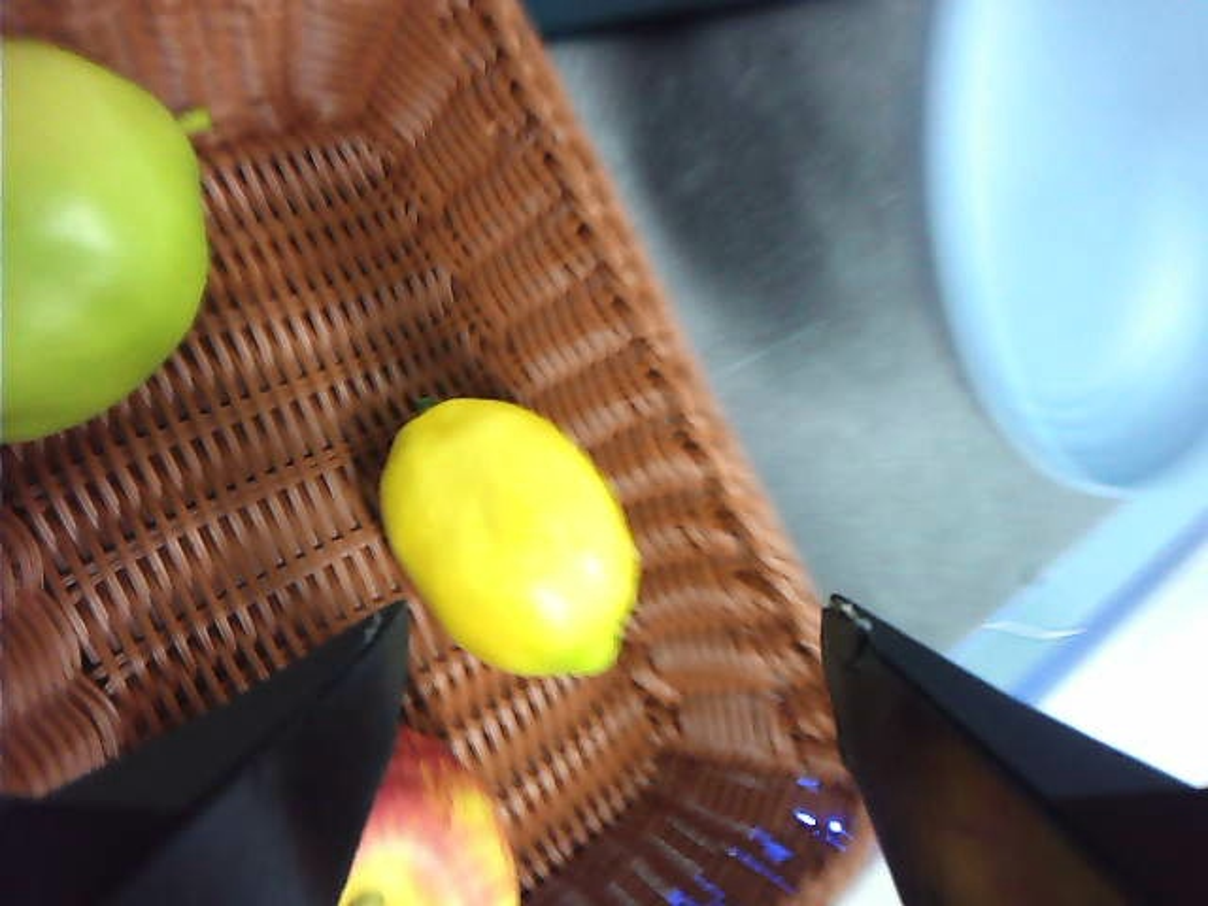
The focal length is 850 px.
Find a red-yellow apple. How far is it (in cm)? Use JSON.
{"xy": [436, 831], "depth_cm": 17.5}
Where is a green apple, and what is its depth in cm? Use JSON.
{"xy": [85, 234], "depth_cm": 16.5}
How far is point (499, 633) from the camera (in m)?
0.206
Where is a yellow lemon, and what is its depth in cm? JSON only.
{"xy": [512, 535], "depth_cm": 20.3}
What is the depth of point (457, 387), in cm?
26.0
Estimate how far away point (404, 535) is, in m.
0.210
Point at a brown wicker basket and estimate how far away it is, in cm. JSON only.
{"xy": [304, 284], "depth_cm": 24.4}
